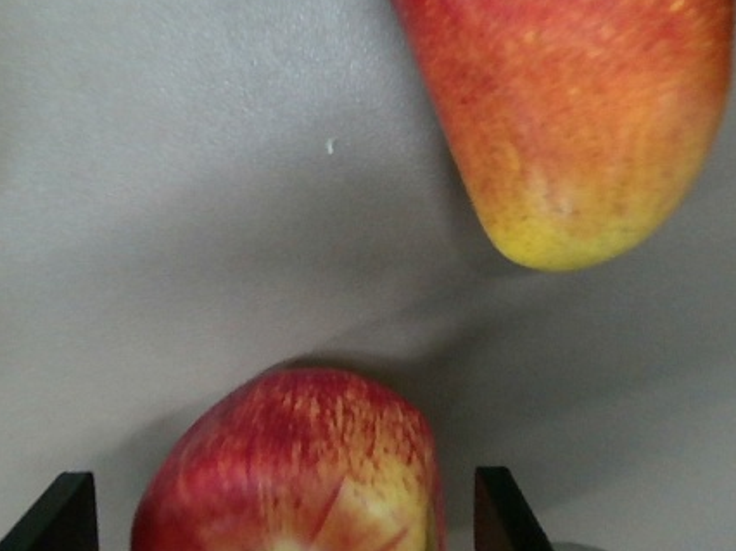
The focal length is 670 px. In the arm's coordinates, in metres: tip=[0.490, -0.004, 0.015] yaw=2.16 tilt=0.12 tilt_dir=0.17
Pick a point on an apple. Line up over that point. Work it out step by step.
Apple: pixel (287, 512)
Spot straight below the gripper: (288, 486)
Offset right in the picture ~ 0.004 m
Offset up in the picture ~ 0.017 m (measured in the arm's xy plane; from this camera angle, the point appears below the landing spot)
Picture right, in the arm's axes = (cos(yaw), sin(yaw)) = (cos(2.16), sin(2.16)) = (-0.556, 0.831)
Picture up, in the arm's axes = (-sin(yaw), cos(yaw)) = (-0.831, -0.556)
Move = offset right * picture right + offset up * picture up = 0.004 * (-0.556, 0.831) + 0.017 * (-0.831, -0.556) = (-0.016, -0.006) m
Goal = tip + move = (0.490, -0.004) + (-0.016, -0.006) = (0.474, -0.010) m
Distance to move = sqrt((-0.016)**2 + (-0.006)**2) = 0.017 m
Already lined up (within 0.02 m)? 0.017 < 0.02, so yes
